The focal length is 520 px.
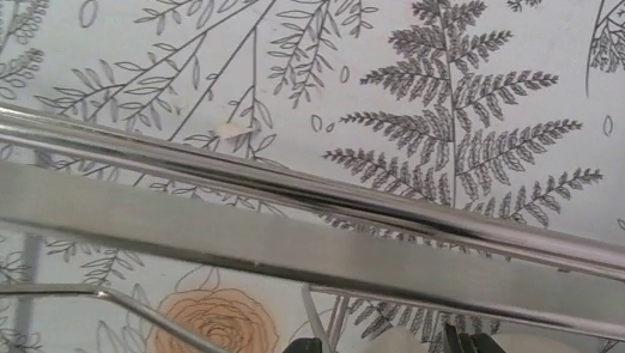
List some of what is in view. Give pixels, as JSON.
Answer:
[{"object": "rack", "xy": [356, 249]}]

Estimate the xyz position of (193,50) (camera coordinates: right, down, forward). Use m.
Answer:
(-0.033, -0.036, 0.152)

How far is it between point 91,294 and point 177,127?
61 millimetres

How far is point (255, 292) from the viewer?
0.562ft

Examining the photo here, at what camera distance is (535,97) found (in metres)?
0.156

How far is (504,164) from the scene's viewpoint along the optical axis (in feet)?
0.528

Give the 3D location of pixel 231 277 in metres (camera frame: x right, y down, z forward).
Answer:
(-0.025, 0.032, 0.170)

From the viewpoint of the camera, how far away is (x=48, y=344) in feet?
0.576

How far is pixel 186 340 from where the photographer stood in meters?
0.176

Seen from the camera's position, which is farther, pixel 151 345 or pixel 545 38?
pixel 151 345

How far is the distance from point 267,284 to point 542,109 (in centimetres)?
10.5

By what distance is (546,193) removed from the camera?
164 mm

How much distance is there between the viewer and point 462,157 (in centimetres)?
16.0

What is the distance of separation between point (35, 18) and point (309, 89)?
2.97 inches

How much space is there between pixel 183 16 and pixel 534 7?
0.103 meters

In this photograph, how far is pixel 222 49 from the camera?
152 mm

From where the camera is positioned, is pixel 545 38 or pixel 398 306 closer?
pixel 545 38
